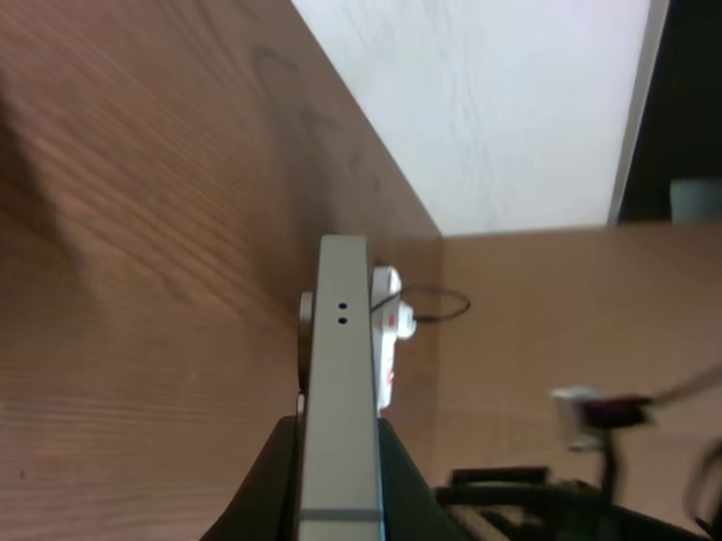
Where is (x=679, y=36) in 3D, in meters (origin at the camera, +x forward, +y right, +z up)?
(0.589, 0.380, 0.280)

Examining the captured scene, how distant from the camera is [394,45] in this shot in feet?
1.92

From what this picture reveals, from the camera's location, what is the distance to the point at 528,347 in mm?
1035

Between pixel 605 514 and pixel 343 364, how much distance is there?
0.29m

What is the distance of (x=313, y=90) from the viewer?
1.877 ft

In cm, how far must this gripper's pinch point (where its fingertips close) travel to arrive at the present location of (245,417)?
37.3

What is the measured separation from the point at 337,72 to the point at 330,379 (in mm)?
618

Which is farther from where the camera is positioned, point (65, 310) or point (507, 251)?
point (507, 251)

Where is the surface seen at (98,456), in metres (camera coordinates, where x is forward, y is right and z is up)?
(0.296, -0.163, -0.115)

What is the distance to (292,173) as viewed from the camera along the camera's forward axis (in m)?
0.52

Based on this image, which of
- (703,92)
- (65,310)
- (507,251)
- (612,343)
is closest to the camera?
(65,310)

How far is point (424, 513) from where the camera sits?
0.06 m

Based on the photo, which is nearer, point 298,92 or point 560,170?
point 298,92

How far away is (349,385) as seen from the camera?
85mm

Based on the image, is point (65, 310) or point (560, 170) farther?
point (560, 170)

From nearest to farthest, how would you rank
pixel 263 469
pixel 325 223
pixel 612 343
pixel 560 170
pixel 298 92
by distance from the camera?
pixel 263 469 → pixel 298 92 → pixel 325 223 → pixel 560 170 → pixel 612 343

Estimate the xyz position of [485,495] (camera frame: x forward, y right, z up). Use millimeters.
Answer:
(289, 73, -133)

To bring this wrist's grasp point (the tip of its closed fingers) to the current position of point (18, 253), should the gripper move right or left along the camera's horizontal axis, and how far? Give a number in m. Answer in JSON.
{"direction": "left", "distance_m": 0.178}

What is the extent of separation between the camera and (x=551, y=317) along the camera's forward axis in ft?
3.40

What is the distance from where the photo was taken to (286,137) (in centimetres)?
51.4

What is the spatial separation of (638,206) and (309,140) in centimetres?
76.8

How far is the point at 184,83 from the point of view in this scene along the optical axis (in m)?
0.37

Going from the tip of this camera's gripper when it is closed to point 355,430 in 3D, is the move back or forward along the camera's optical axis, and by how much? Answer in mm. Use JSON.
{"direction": "back", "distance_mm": 17}

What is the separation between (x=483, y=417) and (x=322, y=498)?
1030 mm

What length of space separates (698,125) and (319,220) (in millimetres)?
613

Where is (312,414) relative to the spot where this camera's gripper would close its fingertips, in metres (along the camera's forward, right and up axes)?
(-0.016, -0.005, 0.010)

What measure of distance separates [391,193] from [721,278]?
2.130ft
